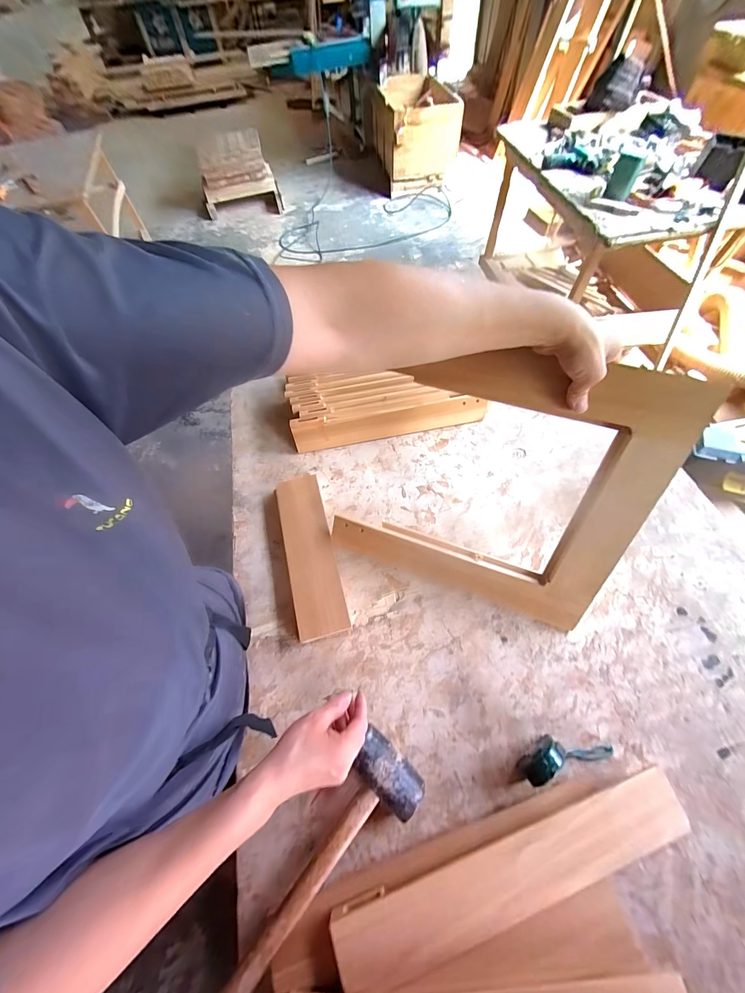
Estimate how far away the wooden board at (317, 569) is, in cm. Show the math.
Opposite edges: (291, 478), (327, 638)
True span ≈ 31.7 cm
Apparent span = √((327 - 291)² + (638 - 478)²) = 164 px
Focal length ≈ 330 px
Depth = focal length × true span / apparent span = 330 × 31.7 / 164 = 63.8 cm
